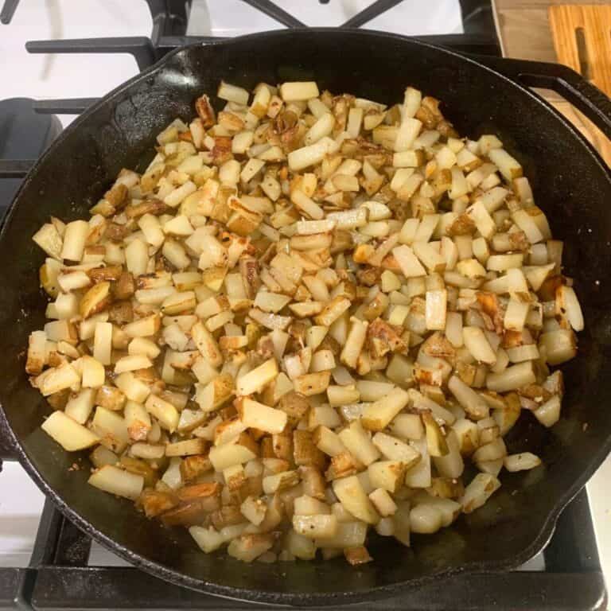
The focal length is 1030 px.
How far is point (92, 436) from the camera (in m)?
0.560
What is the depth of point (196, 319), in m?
0.597
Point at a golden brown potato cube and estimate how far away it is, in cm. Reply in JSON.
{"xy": [157, 502], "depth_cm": 54.3}
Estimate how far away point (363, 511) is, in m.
0.535
